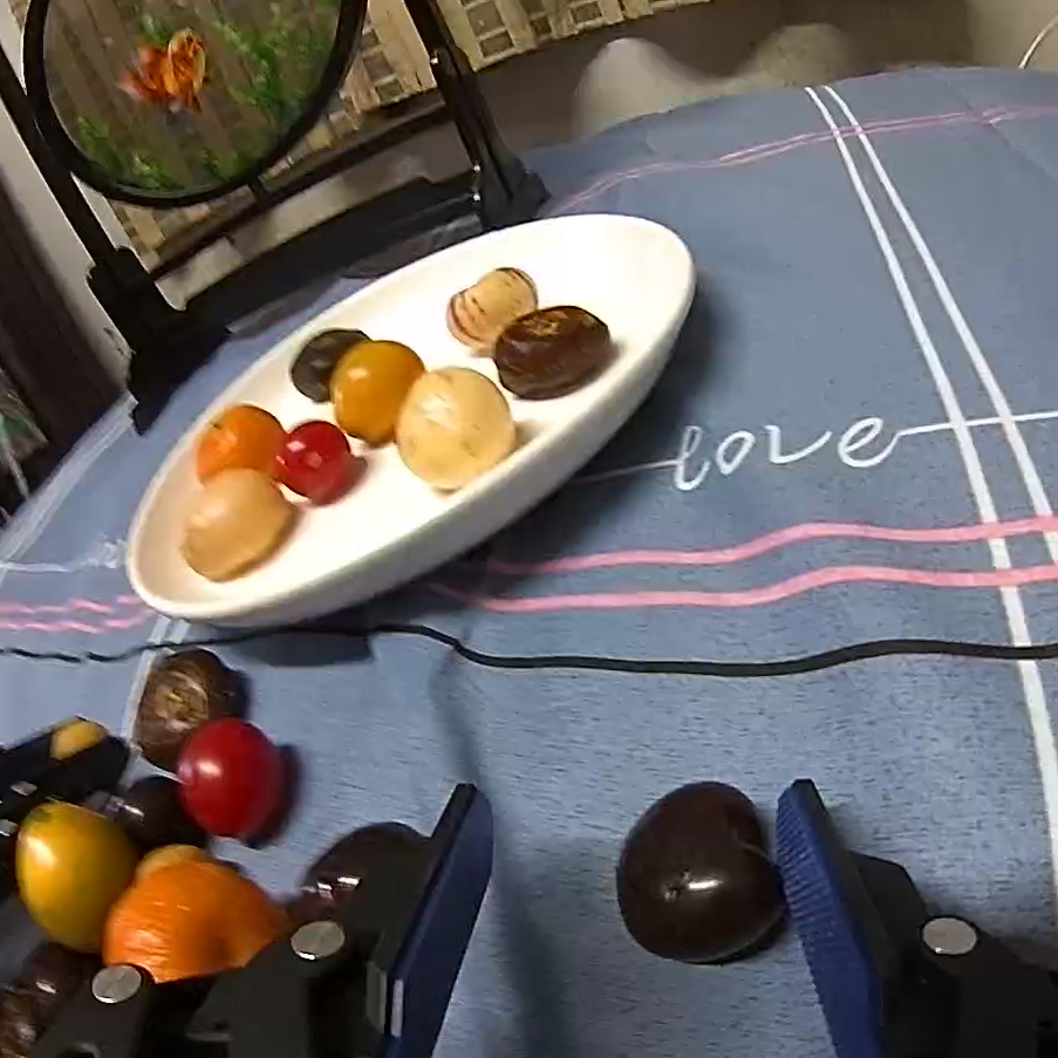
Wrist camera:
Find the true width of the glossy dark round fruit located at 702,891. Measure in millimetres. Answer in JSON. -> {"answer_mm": 27}
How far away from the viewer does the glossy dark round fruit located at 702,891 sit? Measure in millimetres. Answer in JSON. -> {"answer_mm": 111}
